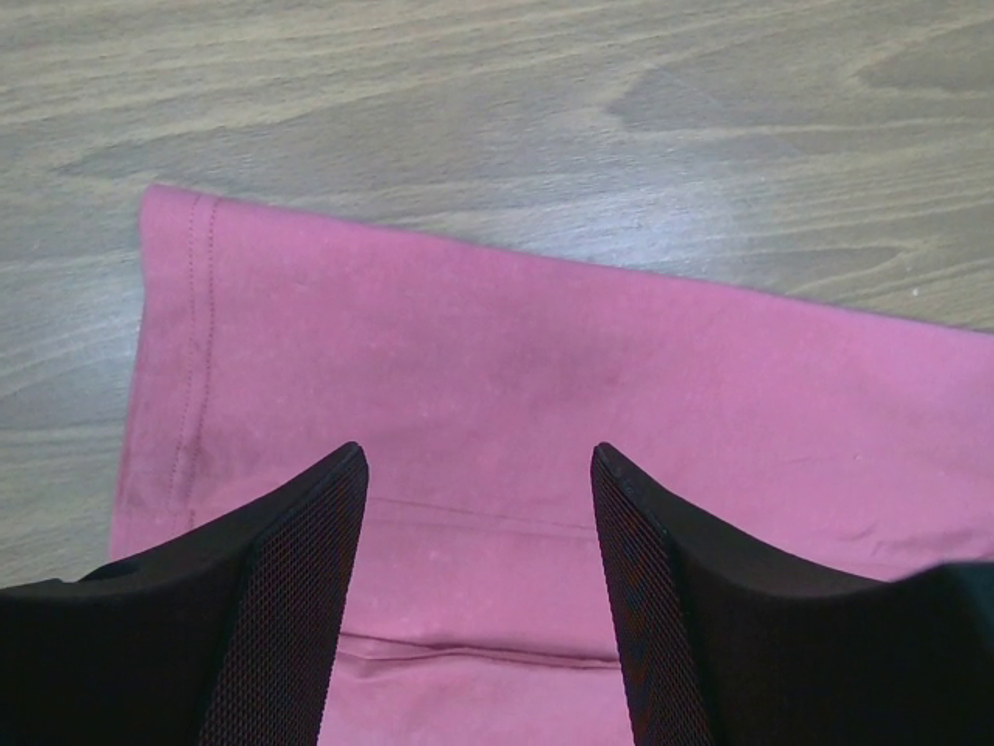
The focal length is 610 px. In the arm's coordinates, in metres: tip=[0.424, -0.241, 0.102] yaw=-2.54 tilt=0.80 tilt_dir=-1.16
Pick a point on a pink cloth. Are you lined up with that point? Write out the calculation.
Pink cloth: at (830, 428)
Spot straight below the gripper: (442, 411)
Offset right in the image ≈ 0.166 m
Offset up in the image ≈ -0.013 m
Image right, in the arm's axes = (cos(yaw), sin(yaw)) = (cos(-2.54), sin(-2.54)) = (-0.824, -0.566)
Image up, in the arm's axes = (-sin(yaw), cos(yaw)) = (0.566, -0.824)
Move = offset right · image right + offset up · image up = 0.166 · (-0.824, -0.566) + (-0.013) · (0.566, -0.824) = (-0.144, -0.083) m
Target = tip + move = (0.424, -0.241) + (-0.144, -0.083) = (0.280, -0.324) m
Length of the move = √((-0.144)² + (-0.083)²) = 0.166 m
Lined up (within 0.02 m)? 0.166 ≥ 0.02, so no
